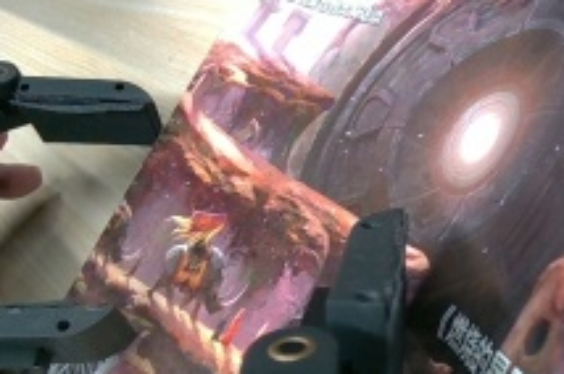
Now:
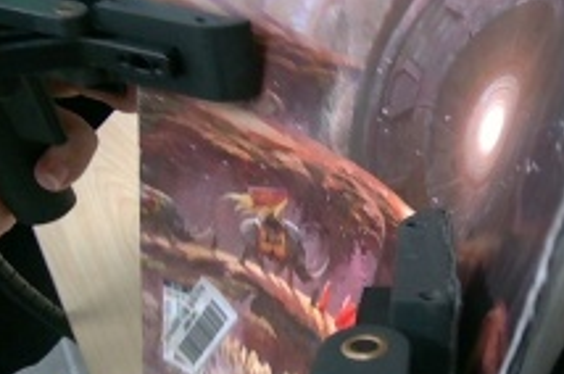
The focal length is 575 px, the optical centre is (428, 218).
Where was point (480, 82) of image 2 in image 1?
moved
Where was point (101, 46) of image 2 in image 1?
moved
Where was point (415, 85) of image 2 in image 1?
moved
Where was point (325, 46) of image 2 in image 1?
moved
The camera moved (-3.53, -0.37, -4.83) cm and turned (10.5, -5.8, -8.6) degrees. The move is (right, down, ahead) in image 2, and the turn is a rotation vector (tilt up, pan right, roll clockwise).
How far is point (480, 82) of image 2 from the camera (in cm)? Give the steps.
In image 1: it moved, so can't triangulate
Estimated depth ≈ 9.9 cm
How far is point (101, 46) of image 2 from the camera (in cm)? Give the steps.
In image 1: it moved, so can't triangulate
Estimated depth ≈ 15.1 cm
